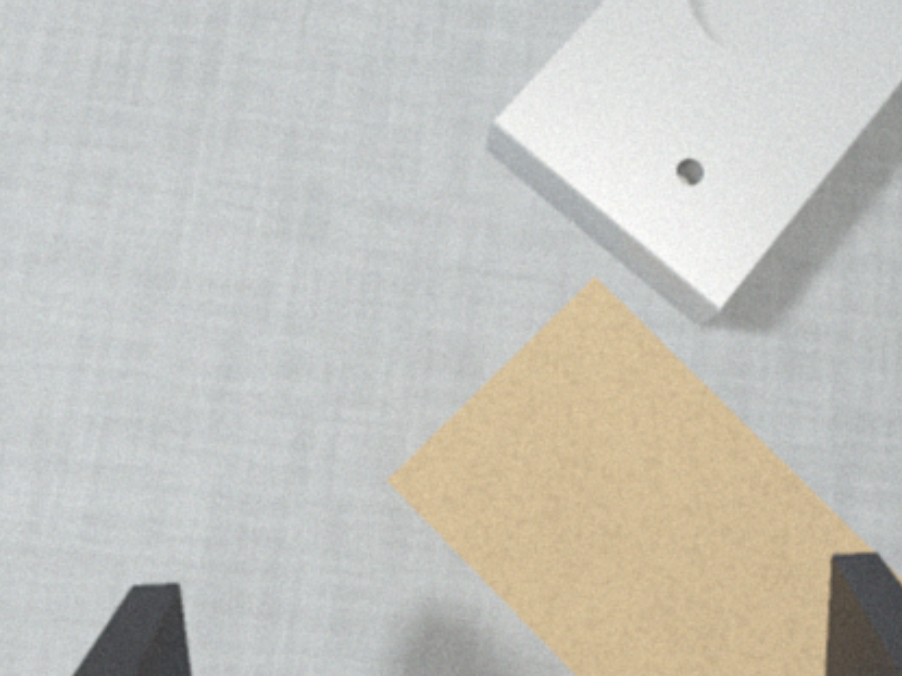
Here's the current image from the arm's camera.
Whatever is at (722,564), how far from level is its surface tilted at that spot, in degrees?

11

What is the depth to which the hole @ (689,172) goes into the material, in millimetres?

10

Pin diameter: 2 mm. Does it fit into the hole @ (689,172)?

yes

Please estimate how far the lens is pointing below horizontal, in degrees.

81

